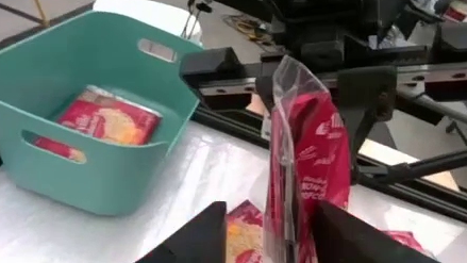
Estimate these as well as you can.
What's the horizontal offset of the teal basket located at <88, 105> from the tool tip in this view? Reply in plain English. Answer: That's 20.8 cm left.
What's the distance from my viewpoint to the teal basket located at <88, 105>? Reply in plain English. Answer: Approximately 44.6 cm.
